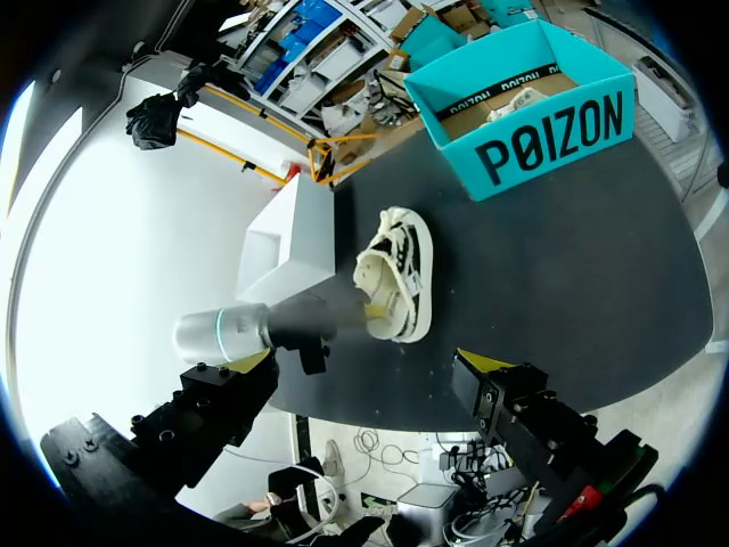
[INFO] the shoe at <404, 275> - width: 5.3 inches
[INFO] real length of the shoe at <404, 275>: 9.3 inches
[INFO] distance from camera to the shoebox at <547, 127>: 8.8 inches
